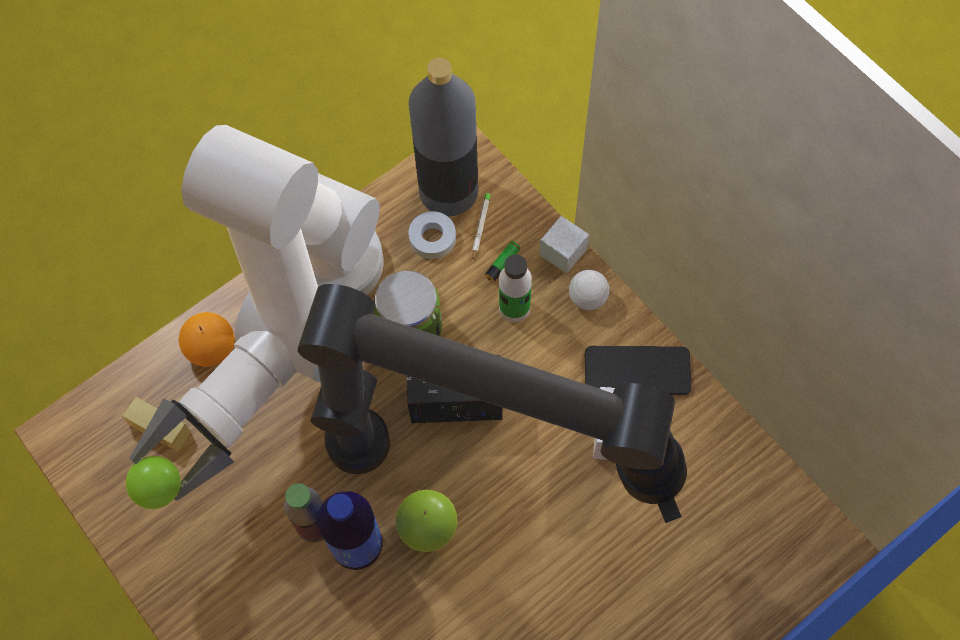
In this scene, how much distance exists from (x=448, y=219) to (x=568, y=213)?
0.99 m

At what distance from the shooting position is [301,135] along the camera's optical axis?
2.86 meters

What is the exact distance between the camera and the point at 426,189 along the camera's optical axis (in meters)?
1.79

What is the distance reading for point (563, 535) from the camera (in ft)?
5.40

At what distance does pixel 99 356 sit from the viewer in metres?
2.65

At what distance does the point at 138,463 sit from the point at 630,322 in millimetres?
697

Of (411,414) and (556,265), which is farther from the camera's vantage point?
(556,265)

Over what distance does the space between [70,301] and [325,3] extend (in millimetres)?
935

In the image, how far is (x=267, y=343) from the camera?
153.6cm

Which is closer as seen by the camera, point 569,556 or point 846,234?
point 569,556

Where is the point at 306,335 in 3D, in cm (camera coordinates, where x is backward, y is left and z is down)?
(-129.0, 17.9, 1.6)

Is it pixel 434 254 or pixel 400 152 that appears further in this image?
pixel 400 152

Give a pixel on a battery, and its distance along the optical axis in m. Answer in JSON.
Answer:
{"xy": [499, 261], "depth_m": 1.786}

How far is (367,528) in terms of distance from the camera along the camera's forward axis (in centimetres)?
151.3

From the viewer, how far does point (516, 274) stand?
1.64 meters

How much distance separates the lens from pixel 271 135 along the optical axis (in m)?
2.86

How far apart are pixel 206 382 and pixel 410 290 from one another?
30.4 centimetres

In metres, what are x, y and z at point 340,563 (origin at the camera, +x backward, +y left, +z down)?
(-1.620, 0.181, 0.315)
